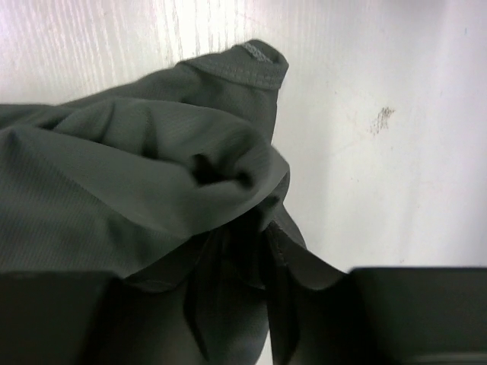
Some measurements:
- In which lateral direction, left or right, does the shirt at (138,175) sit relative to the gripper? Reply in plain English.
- Left, that's it.
